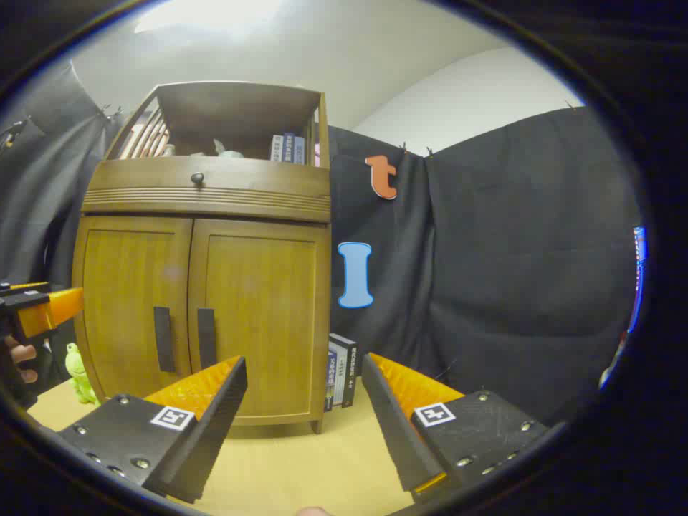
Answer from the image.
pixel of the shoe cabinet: [205, 287]
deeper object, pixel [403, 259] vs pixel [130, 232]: pixel [403, 259]
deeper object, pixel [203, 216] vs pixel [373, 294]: pixel [373, 294]
